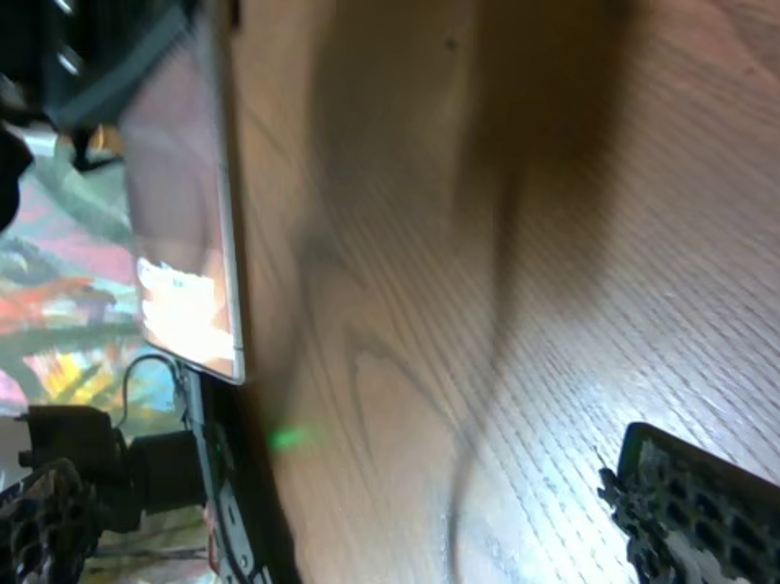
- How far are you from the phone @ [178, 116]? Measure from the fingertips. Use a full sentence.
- Measured at the fingertips, my distance to the phone @ [178, 116] is 12.8 cm.
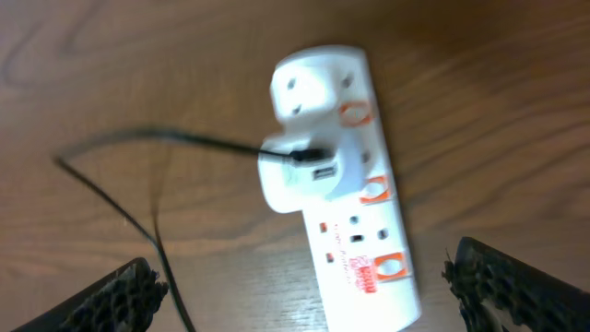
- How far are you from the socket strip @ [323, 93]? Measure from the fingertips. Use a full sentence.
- Measured at the fingertips, my distance to the socket strip @ [323, 93] is 14.2 cm.
